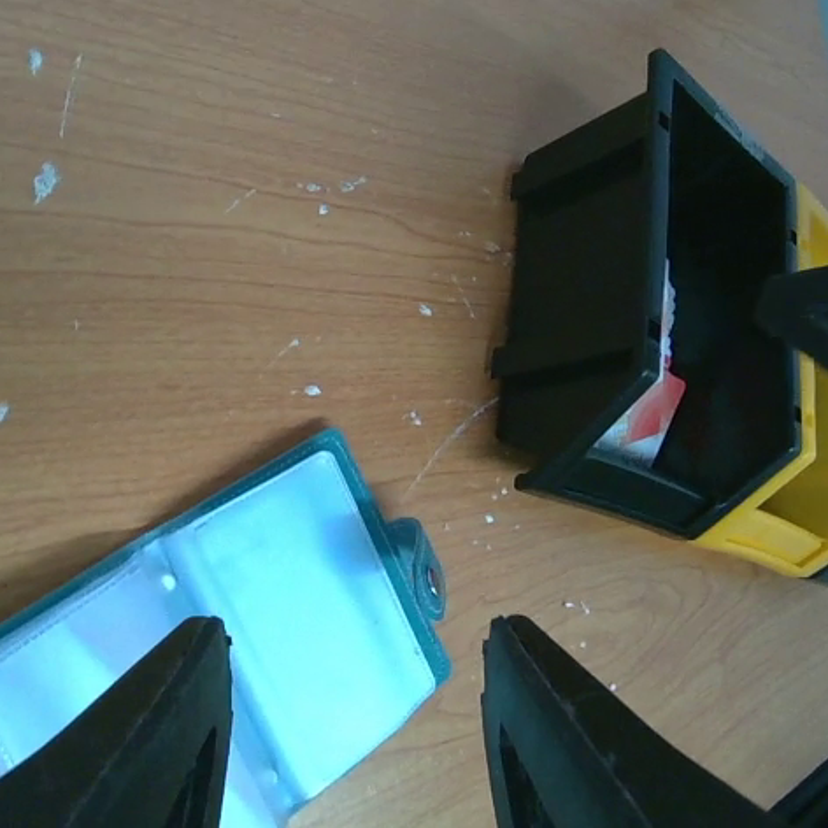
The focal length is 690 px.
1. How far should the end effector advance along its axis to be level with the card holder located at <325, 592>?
approx. 10.7 centimetres
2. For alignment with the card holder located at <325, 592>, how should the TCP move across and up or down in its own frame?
0.9 centimetres to the left, 7.7 centimetres down
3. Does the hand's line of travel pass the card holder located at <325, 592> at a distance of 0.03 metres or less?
no
